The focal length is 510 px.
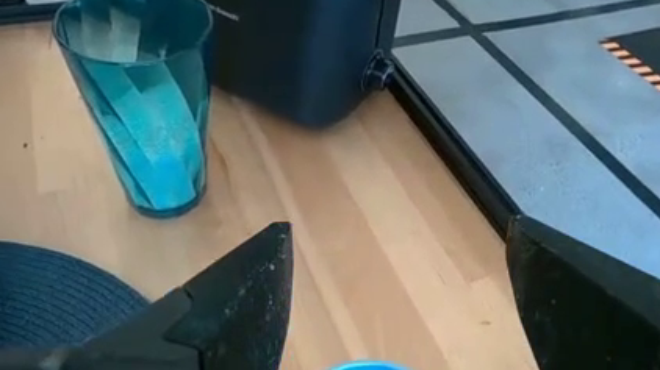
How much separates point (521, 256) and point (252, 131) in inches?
15.46

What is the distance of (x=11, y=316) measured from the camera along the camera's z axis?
331 mm

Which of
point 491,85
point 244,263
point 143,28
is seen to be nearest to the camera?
point 244,263

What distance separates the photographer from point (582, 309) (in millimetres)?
76

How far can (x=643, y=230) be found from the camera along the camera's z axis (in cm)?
154.8

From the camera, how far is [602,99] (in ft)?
6.47

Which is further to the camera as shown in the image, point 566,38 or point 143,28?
point 566,38

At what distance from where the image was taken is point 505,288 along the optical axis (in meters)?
0.39

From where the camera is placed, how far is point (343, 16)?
381 millimetres

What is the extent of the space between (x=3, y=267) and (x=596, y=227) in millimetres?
1579

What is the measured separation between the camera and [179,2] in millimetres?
325

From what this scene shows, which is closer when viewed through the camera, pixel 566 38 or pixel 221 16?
pixel 221 16

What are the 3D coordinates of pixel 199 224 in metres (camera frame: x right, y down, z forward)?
(-0.101, 0.030, 0.397)

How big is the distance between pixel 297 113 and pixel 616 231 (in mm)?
1425

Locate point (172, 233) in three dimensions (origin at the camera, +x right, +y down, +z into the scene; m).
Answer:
(-0.118, 0.036, 0.388)

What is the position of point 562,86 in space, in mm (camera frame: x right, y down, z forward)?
(935, -397, 1998)

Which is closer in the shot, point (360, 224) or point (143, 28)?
point (143, 28)

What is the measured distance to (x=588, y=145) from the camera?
177.8cm

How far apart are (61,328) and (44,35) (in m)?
0.34

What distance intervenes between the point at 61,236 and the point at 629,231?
63.59 inches

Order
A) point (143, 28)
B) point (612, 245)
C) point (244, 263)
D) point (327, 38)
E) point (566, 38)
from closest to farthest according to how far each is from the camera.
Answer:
point (244, 263) < point (143, 28) < point (327, 38) < point (612, 245) < point (566, 38)

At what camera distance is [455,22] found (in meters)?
2.23

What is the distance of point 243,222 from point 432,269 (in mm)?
151
